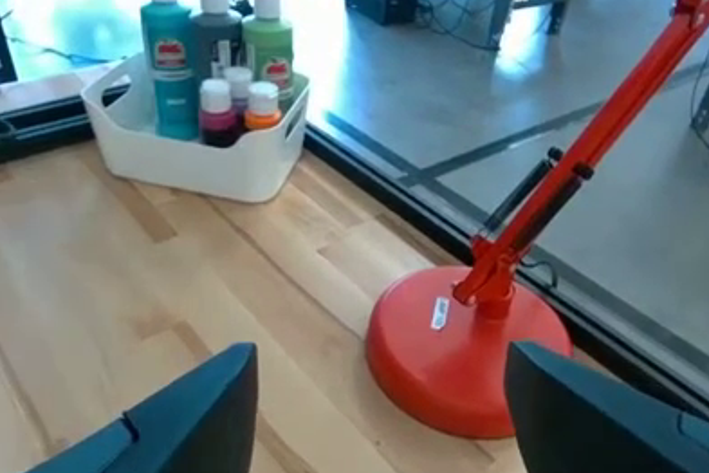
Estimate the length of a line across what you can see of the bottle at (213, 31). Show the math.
Real span ~ 4.5 cm
Edge pixels: (192, 31), (240, 31)
Apparent span = 240 - 192 = 48 px
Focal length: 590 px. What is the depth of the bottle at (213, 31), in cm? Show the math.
Distance = focal length * real span / apparent span = 590 * 4.5 / 48 = 55.3 cm
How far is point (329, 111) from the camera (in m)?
2.585
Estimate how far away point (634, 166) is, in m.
2.364
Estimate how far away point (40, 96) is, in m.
0.668
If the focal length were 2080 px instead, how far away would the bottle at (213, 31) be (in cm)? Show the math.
Distance = focal length * real span / apparent span = 2080 * 4.5 / 48 = 195.0 cm
